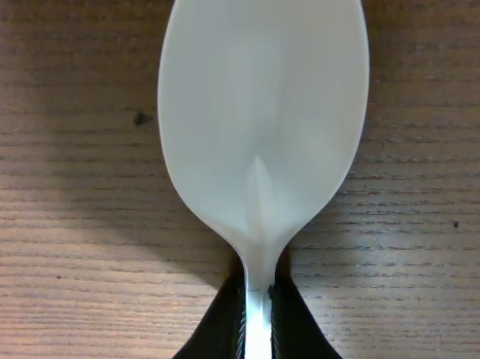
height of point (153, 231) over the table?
It's 0.0 centimeters up.

